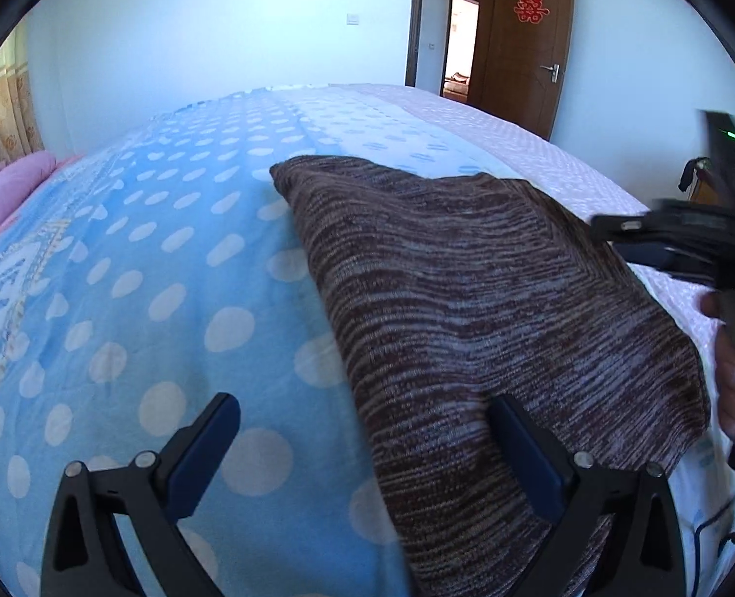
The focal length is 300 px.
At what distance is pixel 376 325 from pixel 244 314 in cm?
8.0

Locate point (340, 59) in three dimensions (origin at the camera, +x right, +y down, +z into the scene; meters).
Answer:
(-0.170, -1.619, 1.551)

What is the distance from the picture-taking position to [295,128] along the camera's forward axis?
399 millimetres

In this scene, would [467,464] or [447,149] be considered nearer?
[467,464]

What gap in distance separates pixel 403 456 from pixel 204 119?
0.76 metres

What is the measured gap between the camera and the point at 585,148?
59.43 inches

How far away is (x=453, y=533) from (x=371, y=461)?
0.04 m

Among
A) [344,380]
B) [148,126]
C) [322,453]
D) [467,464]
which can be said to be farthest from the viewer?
[148,126]

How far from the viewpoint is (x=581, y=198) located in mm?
320

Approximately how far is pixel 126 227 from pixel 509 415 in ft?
1.10

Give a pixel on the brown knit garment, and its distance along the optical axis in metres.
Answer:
(493,319), 0.138 metres

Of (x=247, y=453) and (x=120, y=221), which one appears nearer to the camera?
(x=247, y=453)

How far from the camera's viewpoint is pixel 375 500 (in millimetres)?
95

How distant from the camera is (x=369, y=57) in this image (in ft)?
5.25

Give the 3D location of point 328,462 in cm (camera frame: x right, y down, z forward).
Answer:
(-1.5, 6.4, 10.5)

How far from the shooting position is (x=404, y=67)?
1.72 meters

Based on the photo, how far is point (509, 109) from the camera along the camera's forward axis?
1878 mm

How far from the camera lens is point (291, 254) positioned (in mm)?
189

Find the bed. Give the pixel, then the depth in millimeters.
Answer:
(150, 295), 159 millimeters
